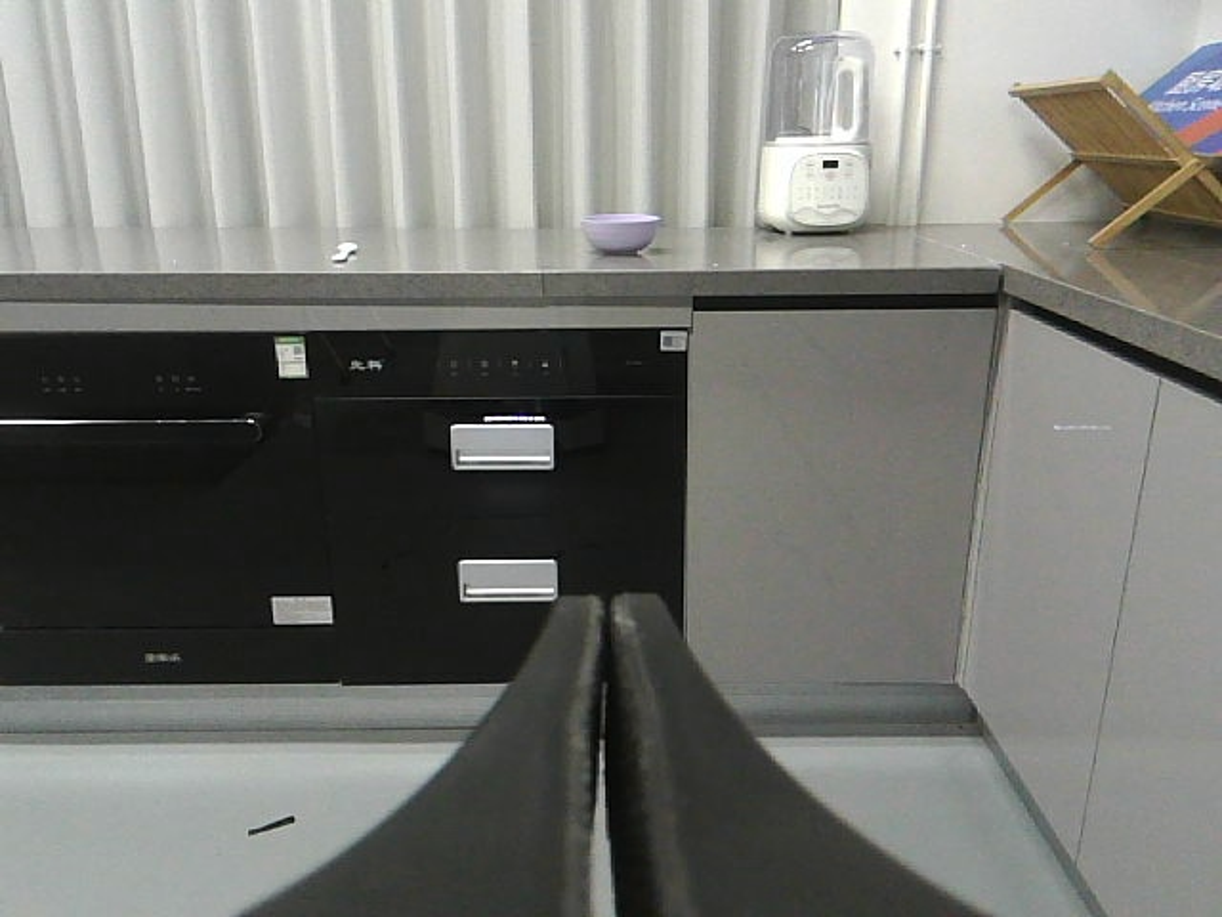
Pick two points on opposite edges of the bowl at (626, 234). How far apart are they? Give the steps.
Real size ≈ 10.8 cm
Edges: (587, 234), (653, 234)
Apparent size = 653 − 587 = 66 px
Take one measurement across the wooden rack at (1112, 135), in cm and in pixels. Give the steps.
Real size ≈ 25.9 cm
Edges: (1112, 71), (1112, 239)
Apparent size = 239 − 71 = 168 px
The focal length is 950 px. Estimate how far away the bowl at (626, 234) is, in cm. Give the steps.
Depth = focal length × real size / apparent size = 950 × 10.8 / 66 = 155.5 cm
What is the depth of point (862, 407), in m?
1.466
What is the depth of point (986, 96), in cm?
190.3
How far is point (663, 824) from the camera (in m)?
0.073
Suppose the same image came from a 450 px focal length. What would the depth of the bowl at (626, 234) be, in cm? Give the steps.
Depth = focal length × real size / apparent size = 450 × 10.8 / 66 = 73.6 cm
